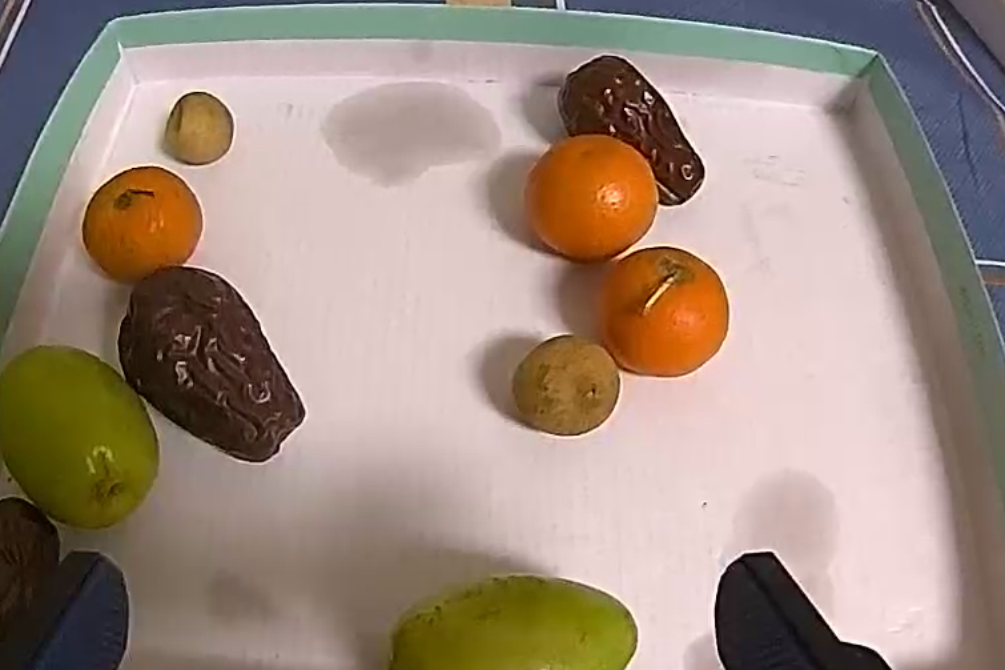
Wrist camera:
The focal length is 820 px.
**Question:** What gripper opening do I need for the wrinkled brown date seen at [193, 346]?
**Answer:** 0.034 m

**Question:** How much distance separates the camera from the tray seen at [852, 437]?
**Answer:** 0.208 m

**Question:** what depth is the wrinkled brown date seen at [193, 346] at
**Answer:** 0.195 m

